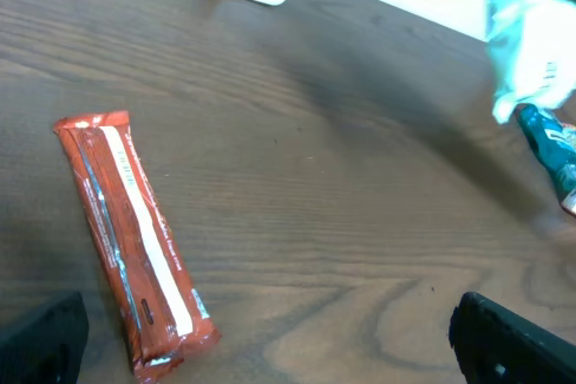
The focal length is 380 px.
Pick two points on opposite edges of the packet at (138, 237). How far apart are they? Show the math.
Physical size: about 17.6 cm
Endpoints: (97, 113), (180, 363)
Size in pixels = sqrt((180 - 97)^2 + (363 - 113)^2) = 263 px
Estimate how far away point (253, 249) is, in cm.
28.5
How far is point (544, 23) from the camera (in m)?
0.21
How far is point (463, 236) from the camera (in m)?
0.42
